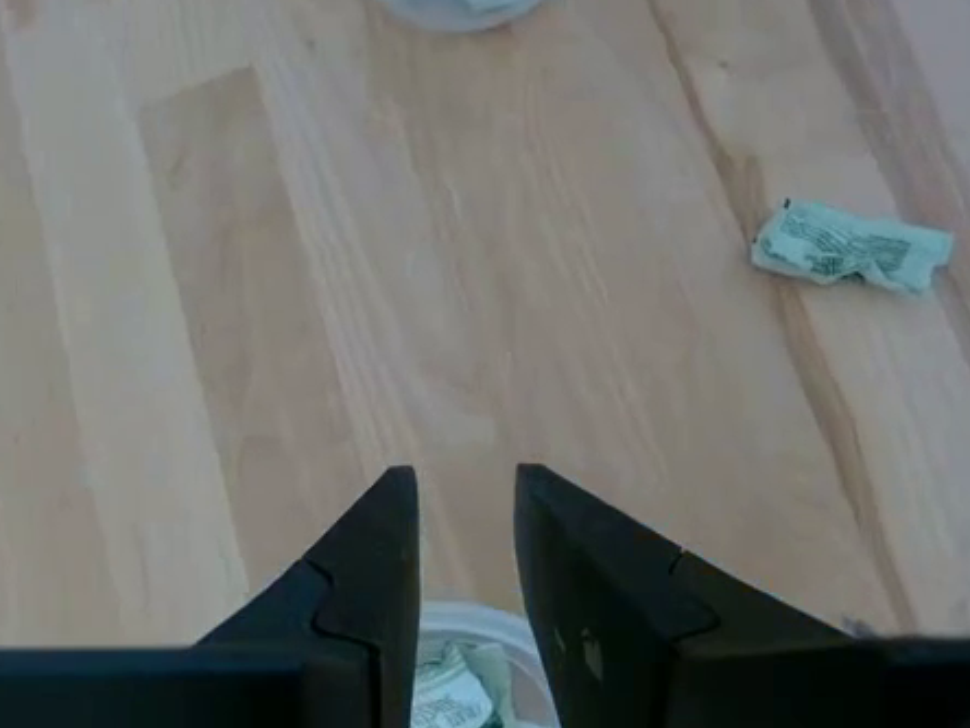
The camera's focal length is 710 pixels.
What is the longest measurement of the pale green paper packet at (822,245)? Report lengths in metres. Answer: approximately 0.050 meters
